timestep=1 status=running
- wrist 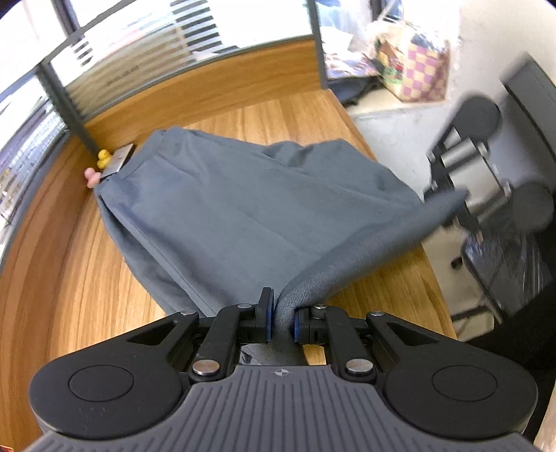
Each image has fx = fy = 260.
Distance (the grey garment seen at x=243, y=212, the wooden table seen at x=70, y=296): 35.0 cm
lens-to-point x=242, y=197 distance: 31.6 cm
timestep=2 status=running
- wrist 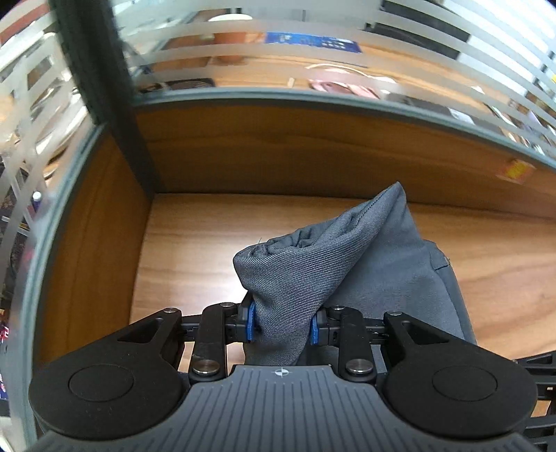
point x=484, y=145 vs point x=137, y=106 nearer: point x=137, y=106
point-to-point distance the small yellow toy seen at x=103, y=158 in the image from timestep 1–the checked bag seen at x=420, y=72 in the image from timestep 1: 80.8 cm
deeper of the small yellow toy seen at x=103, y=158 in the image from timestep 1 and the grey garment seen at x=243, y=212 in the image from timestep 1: the small yellow toy
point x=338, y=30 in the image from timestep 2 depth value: 16.5 cm
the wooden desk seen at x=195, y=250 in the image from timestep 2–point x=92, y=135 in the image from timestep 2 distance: 16.2 cm
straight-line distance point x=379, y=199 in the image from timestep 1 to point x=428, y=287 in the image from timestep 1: 10.7 cm
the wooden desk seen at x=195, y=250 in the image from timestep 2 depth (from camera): 27.4 cm
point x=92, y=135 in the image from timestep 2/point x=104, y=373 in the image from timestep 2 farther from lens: point x=92, y=135 in the image from timestep 2
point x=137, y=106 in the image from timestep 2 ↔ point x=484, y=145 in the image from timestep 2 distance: 38.1 cm
